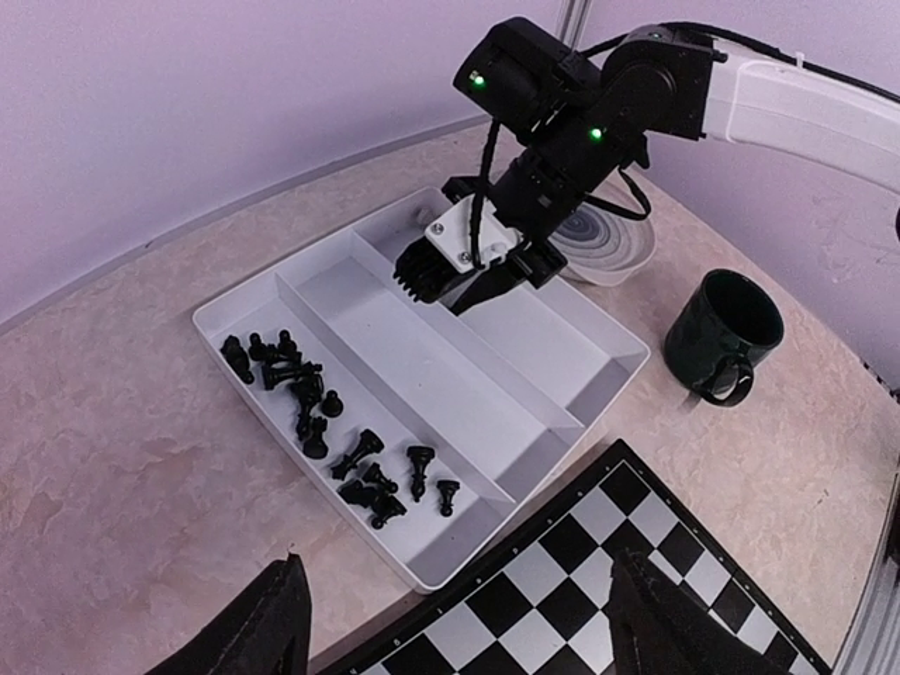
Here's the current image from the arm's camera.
Q1. need to line up on the black square at (498,603), how much each way
A rough figure will do.
A1. Right 1 inch, down 7 inches

Q2. How much more forward travel do the fingers need to be level with the black square at (498,603)? A rough figure will do.
A2. 4 inches

Q3. Does the TCP fall short of the white tray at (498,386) after 7.2 inches along its heading?
A3. Yes

